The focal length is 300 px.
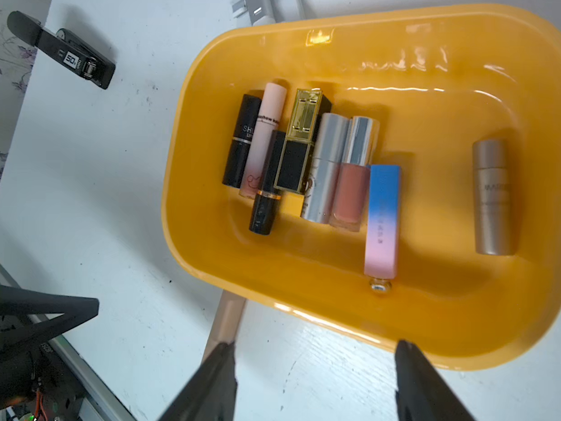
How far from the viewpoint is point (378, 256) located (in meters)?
0.20

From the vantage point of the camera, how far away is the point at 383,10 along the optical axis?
0.723 feet

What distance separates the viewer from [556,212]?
122mm

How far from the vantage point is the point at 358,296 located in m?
0.21

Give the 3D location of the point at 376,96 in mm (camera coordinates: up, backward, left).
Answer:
(81, -219, -73)

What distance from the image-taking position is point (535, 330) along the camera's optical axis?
12.3cm

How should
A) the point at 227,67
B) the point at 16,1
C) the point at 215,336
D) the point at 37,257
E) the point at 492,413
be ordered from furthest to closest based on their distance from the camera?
the point at 16,1, the point at 37,257, the point at 215,336, the point at 227,67, the point at 492,413

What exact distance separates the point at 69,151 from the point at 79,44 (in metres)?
0.14

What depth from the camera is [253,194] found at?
0.835 ft

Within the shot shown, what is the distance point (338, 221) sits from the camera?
0.697ft

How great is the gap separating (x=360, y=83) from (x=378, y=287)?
140mm

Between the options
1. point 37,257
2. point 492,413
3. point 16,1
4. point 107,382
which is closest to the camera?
point 492,413

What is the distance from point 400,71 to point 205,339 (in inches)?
10.52

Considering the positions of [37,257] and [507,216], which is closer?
[507,216]

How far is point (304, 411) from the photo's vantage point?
0.801ft

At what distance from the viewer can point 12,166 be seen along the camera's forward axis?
508 mm

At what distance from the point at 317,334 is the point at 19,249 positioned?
1.537 ft

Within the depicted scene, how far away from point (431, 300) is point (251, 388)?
6.50 inches

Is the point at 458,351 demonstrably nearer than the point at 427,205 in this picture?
Yes

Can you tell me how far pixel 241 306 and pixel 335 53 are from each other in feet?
0.66

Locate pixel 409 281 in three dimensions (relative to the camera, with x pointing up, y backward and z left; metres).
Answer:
(-0.045, -0.205, -0.089)

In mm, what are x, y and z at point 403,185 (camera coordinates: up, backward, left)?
(17, -208, -88)

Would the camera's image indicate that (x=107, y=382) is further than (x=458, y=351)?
Yes
